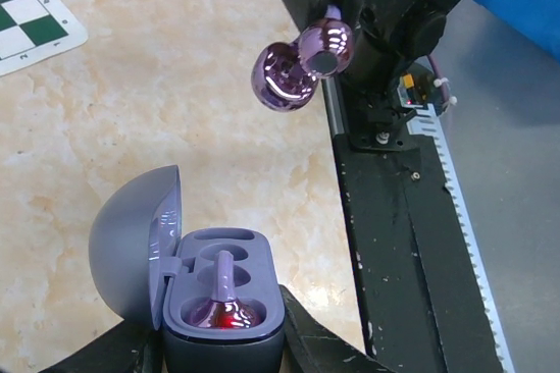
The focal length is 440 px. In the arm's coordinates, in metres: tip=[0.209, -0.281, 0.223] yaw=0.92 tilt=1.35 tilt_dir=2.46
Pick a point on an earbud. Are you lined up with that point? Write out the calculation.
Earbud: at (298, 62)
Spot straight below the gripper: (223, 295)
Offset right in the picture ~ 0.011 m
Offset up in the picture ~ 0.036 m
Picture right, in the arm's axes = (cos(yaw), sin(yaw)) = (cos(0.92), sin(0.92)) = (0.606, 0.796)
Picture up, in the arm's axes = (-sin(yaw), cos(yaw)) = (-0.796, 0.606)
Move = offset right * picture right + offset up * picture up = 0.011 * (0.606, 0.796) + 0.036 * (-0.796, 0.606) = (-0.022, 0.031) m
Goal = tip + move = (0.209, -0.281) + (-0.022, 0.031) = (0.187, -0.250) m
Length of the move = sqrt((-0.022)**2 + 0.031**2) = 0.038 m
Lined up (within 0.02 m)? 0.038 >= 0.02, so no
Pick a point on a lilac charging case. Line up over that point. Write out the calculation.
Lilac charging case: at (151, 266)
Spot straight below the gripper: (223, 295)
Offset right in the picture ~ -0.021 m
Offset up in the picture ~ -0.015 m (measured parallel to the ground, though from here the point appears above the landing spot)
Picture right, in the arm's axes = (cos(yaw), sin(yaw)) = (cos(0.92), sin(0.92)) = (0.606, 0.796)
Picture up, in the arm's axes = (-sin(yaw), cos(yaw)) = (-0.796, 0.606)
Move = offset right * picture right + offset up * picture up = -0.021 * (0.606, 0.796) + (-0.015) * (-0.796, 0.606) = (-0.001, -0.026) m
Goal = tip + move = (0.209, -0.281) + (-0.001, -0.026) = (0.208, -0.307) m
Length of the move = sqrt((-0.001)**2 + (-0.026)**2) = 0.026 m
Lined up already (within 0.02 m)? 0.026 >= 0.02, so no
